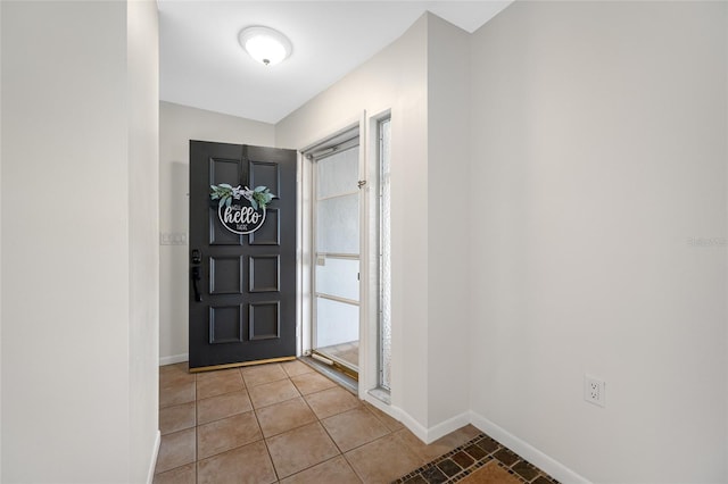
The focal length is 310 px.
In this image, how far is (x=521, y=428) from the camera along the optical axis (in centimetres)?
166

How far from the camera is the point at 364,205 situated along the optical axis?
2.22m

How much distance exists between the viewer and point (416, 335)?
1839 mm

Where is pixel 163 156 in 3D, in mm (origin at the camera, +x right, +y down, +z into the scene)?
(-1855, -793, 2883)

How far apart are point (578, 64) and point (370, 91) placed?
1240mm

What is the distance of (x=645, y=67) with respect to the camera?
4.06 feet

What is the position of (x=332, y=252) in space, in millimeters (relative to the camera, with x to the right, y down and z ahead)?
(-288, 99, 2869)

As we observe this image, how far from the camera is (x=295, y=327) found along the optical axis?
9.95ft

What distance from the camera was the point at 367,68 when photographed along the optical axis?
2.23 metres

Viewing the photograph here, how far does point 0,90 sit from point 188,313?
7.94 feet

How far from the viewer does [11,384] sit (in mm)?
899

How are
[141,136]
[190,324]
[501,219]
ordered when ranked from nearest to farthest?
1. [141,136]
2. [501,219]
3. [190,324]

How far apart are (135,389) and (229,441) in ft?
2.66

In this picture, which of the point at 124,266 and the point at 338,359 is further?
the point at 338,359

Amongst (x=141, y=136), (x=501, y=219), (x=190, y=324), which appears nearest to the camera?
(x=141, y=136)

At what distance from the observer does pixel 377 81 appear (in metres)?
2.15

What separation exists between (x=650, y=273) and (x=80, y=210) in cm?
202

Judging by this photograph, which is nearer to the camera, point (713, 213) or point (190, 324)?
point (713, 213)

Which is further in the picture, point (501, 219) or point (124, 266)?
point (501, 219)

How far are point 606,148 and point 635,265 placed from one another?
51cm

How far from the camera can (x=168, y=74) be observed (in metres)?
2.45

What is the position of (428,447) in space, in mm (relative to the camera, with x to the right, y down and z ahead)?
(351, 1122, 1705)

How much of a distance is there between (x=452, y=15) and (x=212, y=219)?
2358 millimetres
